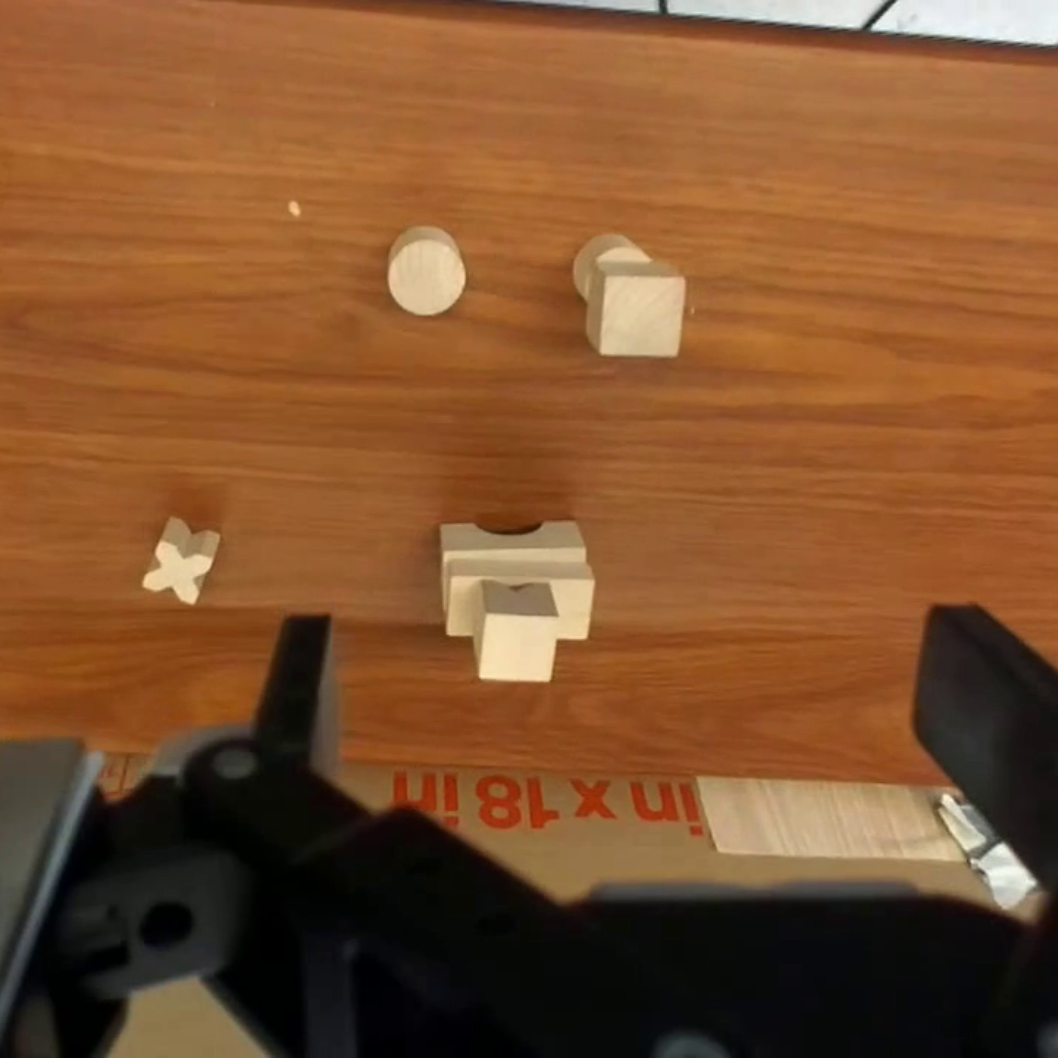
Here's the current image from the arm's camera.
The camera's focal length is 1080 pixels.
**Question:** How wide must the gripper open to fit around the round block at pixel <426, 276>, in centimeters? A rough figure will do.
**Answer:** approx. 3 centimeters

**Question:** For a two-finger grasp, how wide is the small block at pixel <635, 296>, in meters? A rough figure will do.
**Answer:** approx. 0.03 meters

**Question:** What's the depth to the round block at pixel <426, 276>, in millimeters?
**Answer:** approx. 410 millimeters

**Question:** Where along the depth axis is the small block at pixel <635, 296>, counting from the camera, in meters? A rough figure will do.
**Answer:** approx. 0.38 meters

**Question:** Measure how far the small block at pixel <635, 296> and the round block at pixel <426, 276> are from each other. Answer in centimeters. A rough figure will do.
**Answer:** approx. 8 centimeters

